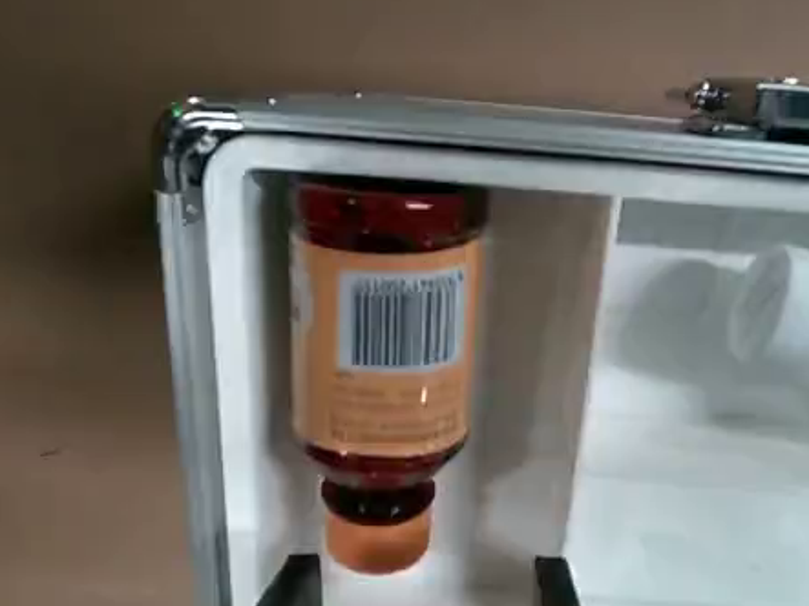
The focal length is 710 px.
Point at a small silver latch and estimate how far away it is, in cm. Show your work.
Location: (795, 112)
Endpoints: (763, 135), (768, 79)
Apparent size = √((768 − 763)² + (135 − 79)²) = 56 px
True size ≈ 1.0 cm
Distance from the camera = focal length × true size / apparent size = 710 × 1.0 / 56 = 12.7 cm
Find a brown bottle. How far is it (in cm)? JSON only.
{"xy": [384, 250], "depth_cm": 14.5}
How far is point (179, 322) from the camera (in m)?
0.156
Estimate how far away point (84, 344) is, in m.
0.291
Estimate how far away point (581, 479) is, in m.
0.206
